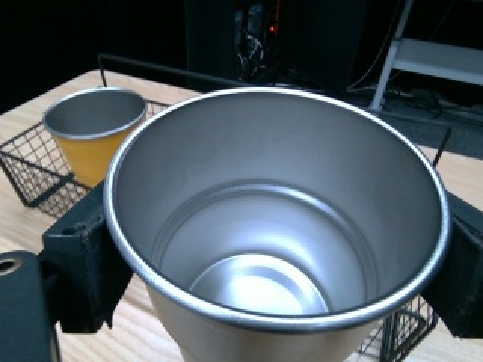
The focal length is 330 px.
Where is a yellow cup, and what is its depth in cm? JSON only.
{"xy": [94, 116], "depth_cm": 31.9}
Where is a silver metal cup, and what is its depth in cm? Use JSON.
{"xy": [278, 214], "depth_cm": 12.1}
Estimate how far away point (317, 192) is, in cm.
11.1
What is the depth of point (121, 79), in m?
0.592
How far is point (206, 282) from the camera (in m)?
0.120
